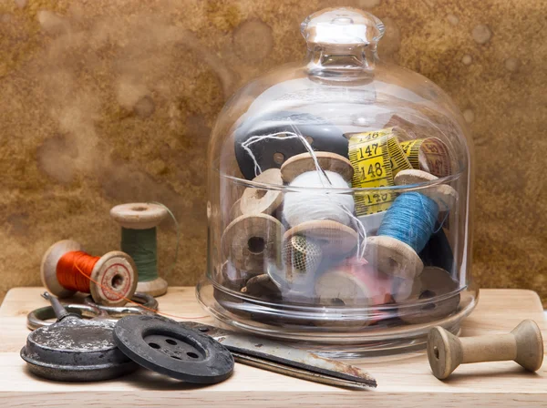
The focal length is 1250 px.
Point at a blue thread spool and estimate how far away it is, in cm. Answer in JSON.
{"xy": [408, 226], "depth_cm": 54.3}
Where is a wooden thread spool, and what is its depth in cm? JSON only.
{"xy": [485, 349], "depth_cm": 52.7}
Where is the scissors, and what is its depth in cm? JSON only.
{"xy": [230, 340], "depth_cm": 55.2}
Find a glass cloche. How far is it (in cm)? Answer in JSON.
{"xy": [339, 199], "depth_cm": 54.4}
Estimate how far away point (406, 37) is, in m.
0.65
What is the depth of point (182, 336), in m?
0.54
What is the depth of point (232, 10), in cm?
64.4
